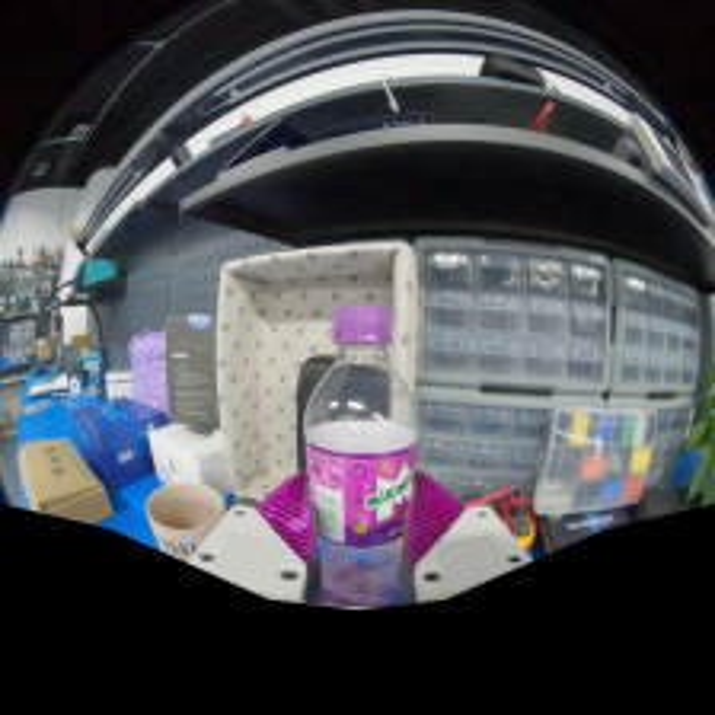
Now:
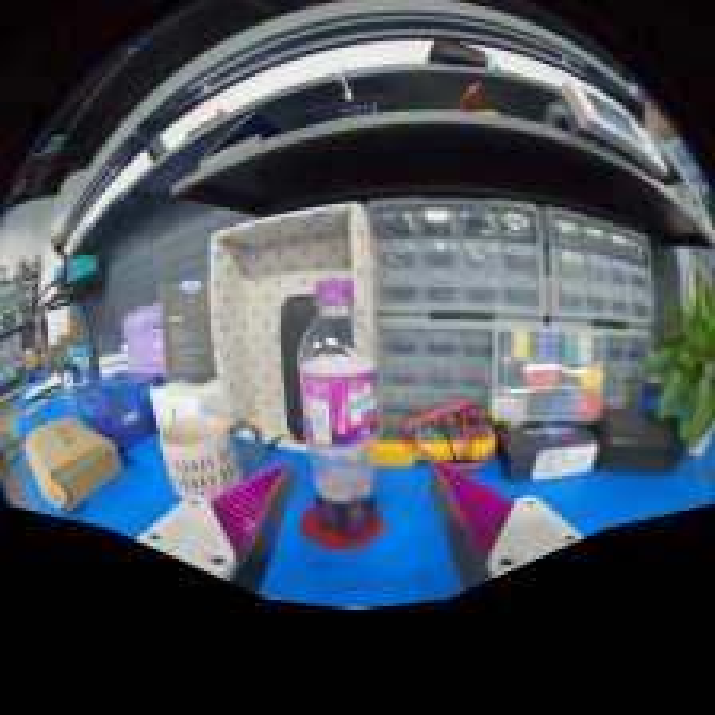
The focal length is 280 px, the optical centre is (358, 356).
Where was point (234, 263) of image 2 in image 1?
[249, 301]
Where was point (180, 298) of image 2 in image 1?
[186, 333]
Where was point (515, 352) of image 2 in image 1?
[573, 438]
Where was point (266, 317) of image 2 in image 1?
[283, 369]
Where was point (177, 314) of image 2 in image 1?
[182, 350]
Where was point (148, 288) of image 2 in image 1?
[165, 306]
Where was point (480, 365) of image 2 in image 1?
[529, 448]
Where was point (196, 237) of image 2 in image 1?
[216, 259]
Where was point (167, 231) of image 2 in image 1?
[188, 248]
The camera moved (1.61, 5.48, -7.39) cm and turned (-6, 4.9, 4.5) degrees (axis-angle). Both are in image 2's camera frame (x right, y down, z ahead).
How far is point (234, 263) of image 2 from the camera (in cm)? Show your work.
Same point in image 1: (249, 301)
Lens distortion: too large to triangulate
Depth by eye ≈ 42.3 cm
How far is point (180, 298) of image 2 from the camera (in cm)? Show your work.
Same point in image 1: (186, 333)
Lens distortion: too large to triangulate
Depth by eye ≈ 44.6 cm
